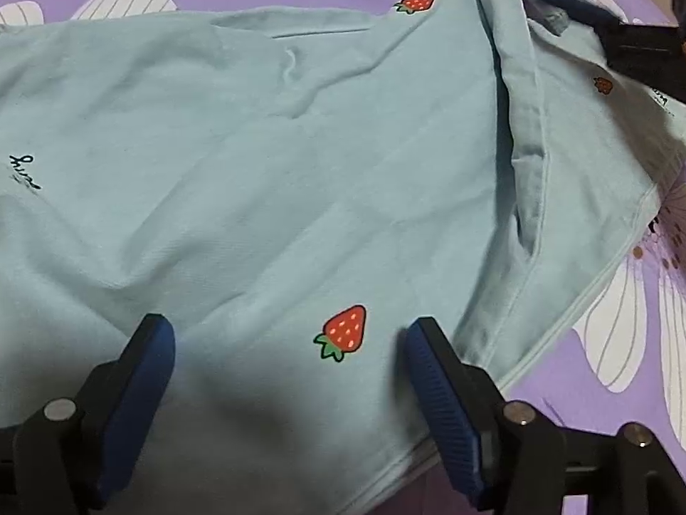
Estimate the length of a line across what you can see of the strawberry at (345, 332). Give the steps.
True size ≈ 1.5 cm
Opposite edges: (320, 350), (367, 318)
Apparent size = √((367 - 320)² + (350 - 318)²) = 57 px
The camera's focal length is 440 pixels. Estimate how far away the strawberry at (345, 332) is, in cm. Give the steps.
Distance from the camera = focal length × true size / apparent size = 440 × 1.5 / 57 = 11.6 cm
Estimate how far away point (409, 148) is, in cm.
15.0
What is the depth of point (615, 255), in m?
0.141
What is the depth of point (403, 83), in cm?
16.5
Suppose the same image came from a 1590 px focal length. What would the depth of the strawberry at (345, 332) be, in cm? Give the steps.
Distance from the camera = focal length × true size / apparent size = 1590 × 1.5 / 57 = 41.8 cm
